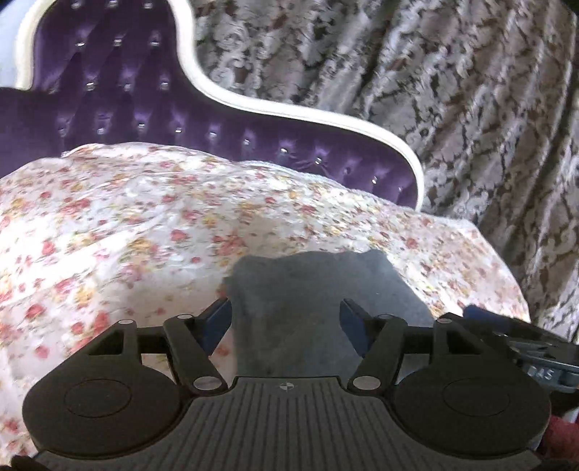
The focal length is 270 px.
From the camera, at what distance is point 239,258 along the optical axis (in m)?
0.32

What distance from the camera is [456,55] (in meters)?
0.53

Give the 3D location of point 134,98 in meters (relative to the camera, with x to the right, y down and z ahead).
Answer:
(-0.365, -0.345, 0.504)

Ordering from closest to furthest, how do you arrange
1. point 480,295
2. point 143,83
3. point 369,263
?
point 369,263 < point 480,295 < point 143,83

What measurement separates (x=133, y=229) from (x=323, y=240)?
278 mm

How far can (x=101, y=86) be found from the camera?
1.436 feet

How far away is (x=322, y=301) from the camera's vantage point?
0.25 m

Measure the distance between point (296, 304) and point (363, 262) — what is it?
0.12 metres

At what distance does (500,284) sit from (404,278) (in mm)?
407

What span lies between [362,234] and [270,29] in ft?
1.95

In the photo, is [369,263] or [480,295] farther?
[480,295]

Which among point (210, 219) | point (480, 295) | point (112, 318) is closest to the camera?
point (112, 318)

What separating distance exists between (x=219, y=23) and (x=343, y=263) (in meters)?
0.66

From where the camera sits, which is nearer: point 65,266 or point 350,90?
point 65,266

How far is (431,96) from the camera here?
2.043 ft

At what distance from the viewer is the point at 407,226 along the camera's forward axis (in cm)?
61.2

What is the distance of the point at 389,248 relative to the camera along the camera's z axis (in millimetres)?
478

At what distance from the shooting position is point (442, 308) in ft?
1.14

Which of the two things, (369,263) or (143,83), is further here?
(143,83)

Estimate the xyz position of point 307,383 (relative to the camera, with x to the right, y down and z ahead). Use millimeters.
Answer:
(5, 36, 62)

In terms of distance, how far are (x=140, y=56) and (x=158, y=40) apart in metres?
0.06

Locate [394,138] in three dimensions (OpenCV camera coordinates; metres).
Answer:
(0.316, -0.301, 0.701)

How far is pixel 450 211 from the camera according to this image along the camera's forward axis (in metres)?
0.83
